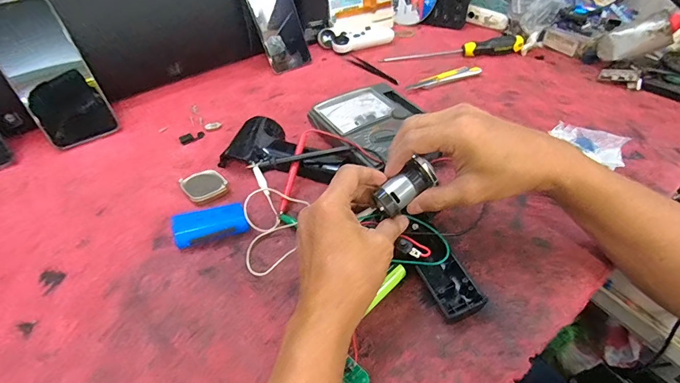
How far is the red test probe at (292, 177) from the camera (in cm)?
42.9
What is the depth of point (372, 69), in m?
0.626
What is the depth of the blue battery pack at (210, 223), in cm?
37.2
